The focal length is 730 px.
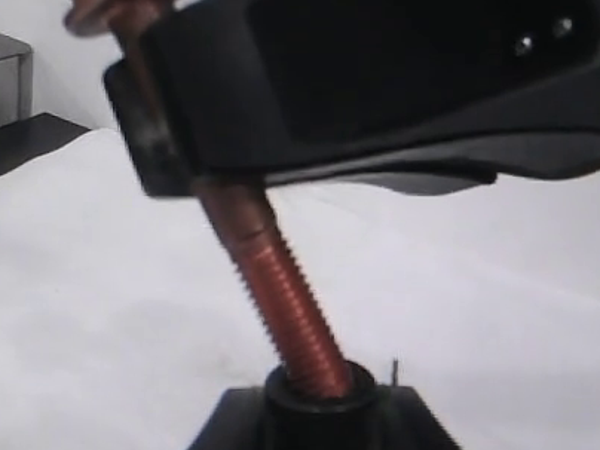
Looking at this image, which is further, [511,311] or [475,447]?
[511,311]

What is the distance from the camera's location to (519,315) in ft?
1.924

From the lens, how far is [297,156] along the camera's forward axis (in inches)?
3.93

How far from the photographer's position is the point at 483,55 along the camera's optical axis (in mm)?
101

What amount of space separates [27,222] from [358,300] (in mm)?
258

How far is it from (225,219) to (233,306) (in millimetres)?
436

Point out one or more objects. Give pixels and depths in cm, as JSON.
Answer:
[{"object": "copper bolt", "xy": [281, 290], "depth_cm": 10.2}]

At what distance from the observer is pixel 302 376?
4.06 inches

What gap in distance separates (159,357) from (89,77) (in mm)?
309

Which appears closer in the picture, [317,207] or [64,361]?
[64,361]

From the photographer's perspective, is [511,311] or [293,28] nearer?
[293,28]

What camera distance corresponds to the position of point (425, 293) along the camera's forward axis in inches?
22.96

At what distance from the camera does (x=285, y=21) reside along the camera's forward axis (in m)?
0.096

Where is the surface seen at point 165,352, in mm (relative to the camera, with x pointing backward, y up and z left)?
(-477, -83, 87)

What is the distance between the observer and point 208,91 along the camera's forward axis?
9.7 cm

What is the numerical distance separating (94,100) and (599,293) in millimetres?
474

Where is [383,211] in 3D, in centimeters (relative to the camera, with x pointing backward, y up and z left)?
(-64.0, 1.2, -7.4)

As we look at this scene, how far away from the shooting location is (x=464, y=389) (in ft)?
1.629
